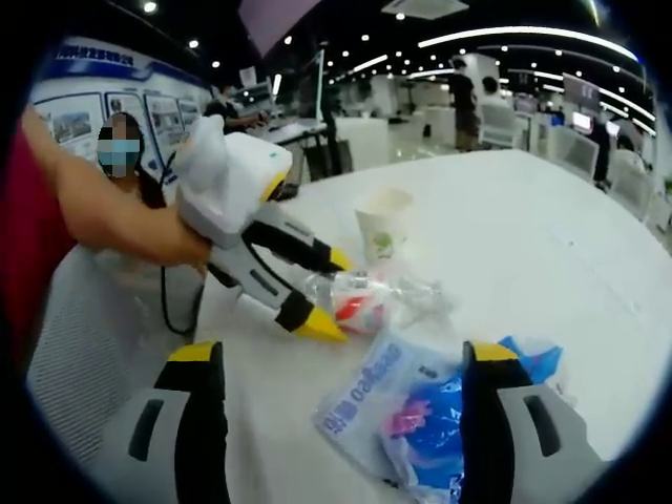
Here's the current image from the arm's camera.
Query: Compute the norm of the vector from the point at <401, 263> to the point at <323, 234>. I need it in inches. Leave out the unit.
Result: 5.6
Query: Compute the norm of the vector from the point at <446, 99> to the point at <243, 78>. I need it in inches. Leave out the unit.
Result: 170.8
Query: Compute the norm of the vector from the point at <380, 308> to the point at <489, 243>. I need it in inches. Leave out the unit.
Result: 8.7
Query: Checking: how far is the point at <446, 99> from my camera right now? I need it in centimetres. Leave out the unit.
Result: 362.6
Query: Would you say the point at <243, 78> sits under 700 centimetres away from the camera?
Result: yes
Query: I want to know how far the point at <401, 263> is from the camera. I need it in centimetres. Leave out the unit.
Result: 28.0
